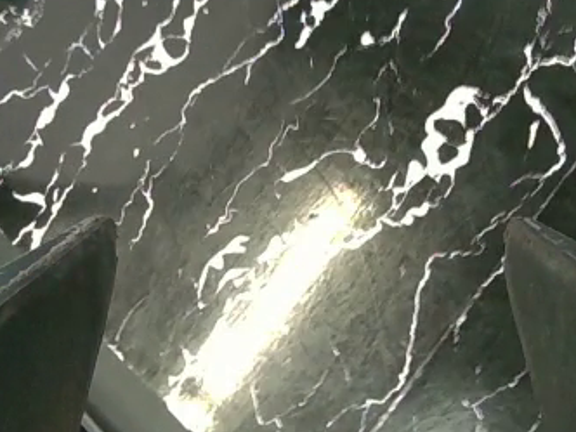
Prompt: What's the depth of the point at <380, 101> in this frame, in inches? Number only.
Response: 12.4

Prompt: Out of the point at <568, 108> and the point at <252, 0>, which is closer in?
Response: point at <568, 108>

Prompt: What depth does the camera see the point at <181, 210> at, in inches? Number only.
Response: 13.5

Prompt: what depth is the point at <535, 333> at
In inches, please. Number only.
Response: 5.1

